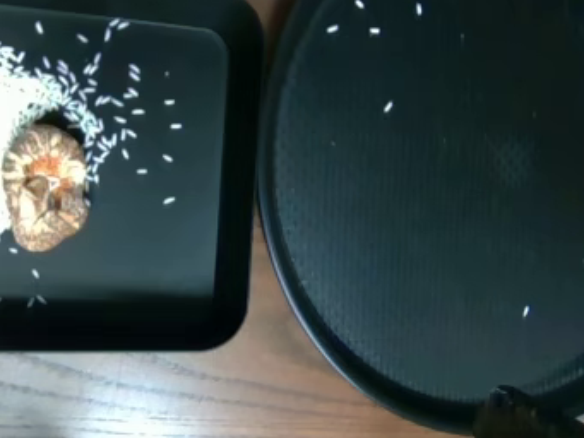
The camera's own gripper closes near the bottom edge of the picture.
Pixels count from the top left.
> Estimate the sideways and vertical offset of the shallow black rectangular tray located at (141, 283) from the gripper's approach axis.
Left by 44 mm / down by 101 mm.
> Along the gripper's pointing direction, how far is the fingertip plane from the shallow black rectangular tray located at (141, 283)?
203 mm.
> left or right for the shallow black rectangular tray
Left.
